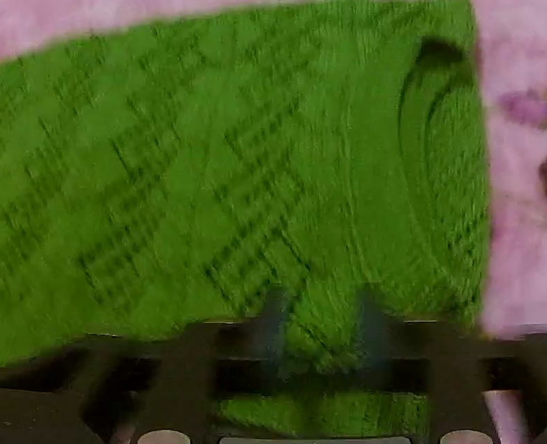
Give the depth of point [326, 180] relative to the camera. around 0.21 meters
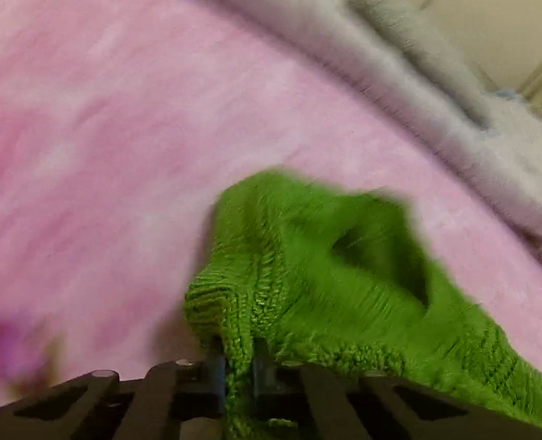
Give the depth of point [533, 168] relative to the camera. around 0.86 meters
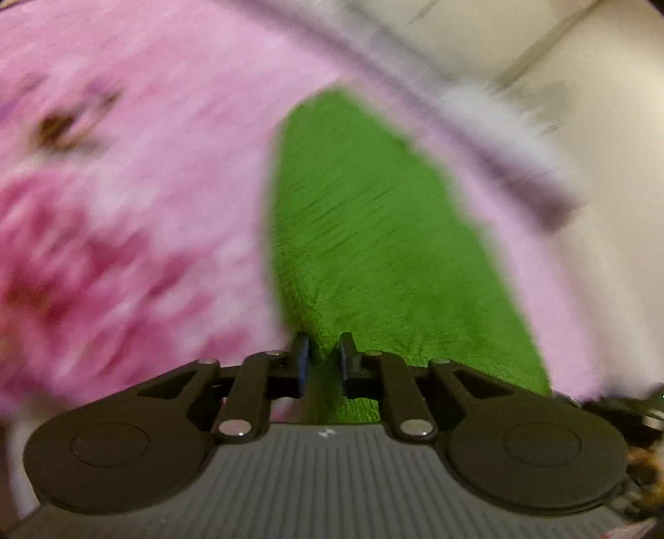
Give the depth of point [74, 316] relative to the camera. around 0.14 meters
